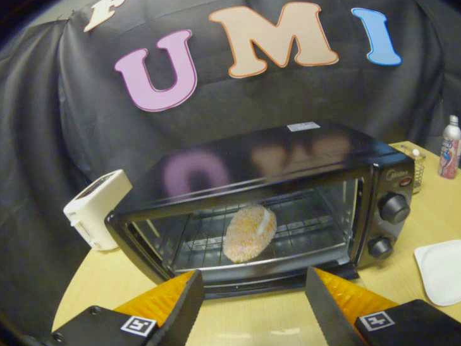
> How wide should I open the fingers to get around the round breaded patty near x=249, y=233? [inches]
My estimate is 2.2 in.
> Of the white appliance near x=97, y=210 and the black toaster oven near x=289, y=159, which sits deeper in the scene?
I'd go with the white appliance.
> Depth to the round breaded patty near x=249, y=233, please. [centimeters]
The depth is 23.8 cm.
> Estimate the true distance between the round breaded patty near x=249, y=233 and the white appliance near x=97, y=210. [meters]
About 0.381 m, straight-line.
